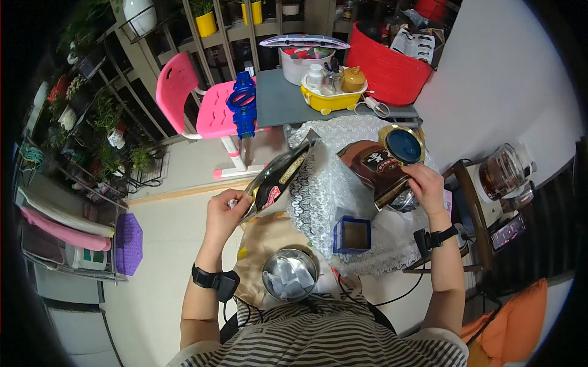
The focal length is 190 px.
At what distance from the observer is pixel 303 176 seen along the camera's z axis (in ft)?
1.87

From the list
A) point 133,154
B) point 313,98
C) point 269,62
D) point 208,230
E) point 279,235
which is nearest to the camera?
point 208,230

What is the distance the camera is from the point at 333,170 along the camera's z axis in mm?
588

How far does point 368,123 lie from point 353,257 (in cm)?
49.3

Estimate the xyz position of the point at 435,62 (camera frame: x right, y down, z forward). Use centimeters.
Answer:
(48.6, -44.1, 44.1)

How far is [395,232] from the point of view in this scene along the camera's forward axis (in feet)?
1.55

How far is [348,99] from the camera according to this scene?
0.64 metres

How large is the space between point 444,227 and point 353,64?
69.8 cm

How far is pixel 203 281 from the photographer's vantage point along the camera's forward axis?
0.29 m

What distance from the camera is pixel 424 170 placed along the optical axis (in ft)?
1.13

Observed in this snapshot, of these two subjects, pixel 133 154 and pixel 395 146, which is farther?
pixel 133 154

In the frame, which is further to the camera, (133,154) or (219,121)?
(133,154)

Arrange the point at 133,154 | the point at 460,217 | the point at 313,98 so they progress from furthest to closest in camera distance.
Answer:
the point at 133,154 → the point at 460,217 → the point at 313,98

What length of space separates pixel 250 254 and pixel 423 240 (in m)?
0.47

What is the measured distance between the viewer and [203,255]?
0.29m

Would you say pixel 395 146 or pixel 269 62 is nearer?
pixel 395 146

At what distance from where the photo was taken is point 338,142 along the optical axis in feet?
2.07

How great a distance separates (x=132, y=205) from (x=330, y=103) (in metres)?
1.57

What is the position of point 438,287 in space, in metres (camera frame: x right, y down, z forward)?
(0.293, 0.220, 0.276)

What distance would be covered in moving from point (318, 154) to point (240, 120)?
1.124ft

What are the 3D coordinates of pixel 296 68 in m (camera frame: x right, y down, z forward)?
(-0.019, -0.472, 0.661)

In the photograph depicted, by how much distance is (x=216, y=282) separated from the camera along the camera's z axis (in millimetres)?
301

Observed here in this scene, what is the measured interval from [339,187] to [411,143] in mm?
325
